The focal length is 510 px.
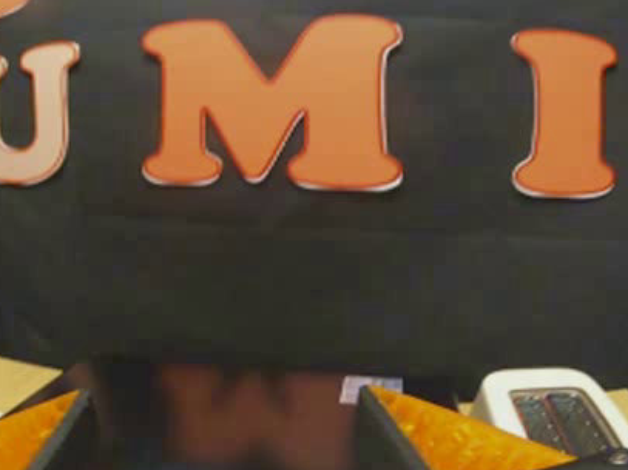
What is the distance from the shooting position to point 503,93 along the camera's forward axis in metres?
0.700

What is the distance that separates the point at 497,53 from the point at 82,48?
0.683m

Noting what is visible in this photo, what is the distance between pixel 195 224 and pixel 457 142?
42.7 centimetres

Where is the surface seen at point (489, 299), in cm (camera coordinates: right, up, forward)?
(27.5, -11.4, 74.6)

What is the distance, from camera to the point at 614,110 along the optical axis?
688 millimetres

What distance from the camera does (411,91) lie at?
0.711m

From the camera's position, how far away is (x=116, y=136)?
768 mm

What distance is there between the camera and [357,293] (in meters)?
0.766

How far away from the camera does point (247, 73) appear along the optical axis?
729 millimetres

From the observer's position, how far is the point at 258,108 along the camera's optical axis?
0.737 m

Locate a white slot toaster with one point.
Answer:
[554, 409]

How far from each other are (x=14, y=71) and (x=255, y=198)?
1.759 feet

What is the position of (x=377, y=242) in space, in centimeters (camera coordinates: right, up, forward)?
(9.5, -1.3, 75.0)

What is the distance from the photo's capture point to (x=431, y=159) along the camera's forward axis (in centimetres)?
72.3

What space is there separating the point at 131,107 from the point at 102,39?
0.155 m
